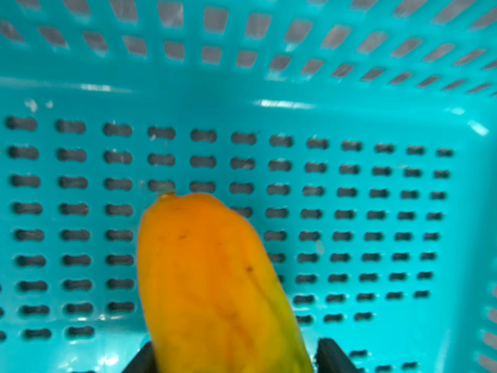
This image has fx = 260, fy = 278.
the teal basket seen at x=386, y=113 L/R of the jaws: Right
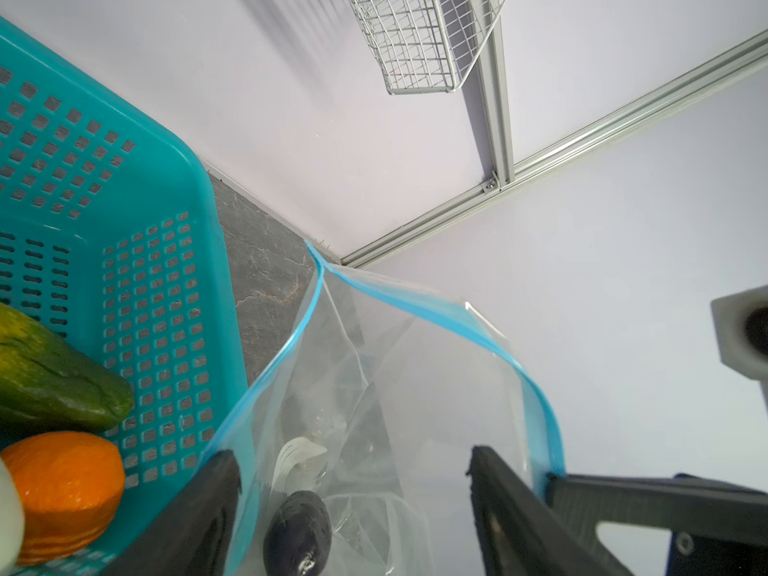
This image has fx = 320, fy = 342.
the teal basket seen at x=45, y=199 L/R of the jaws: Left
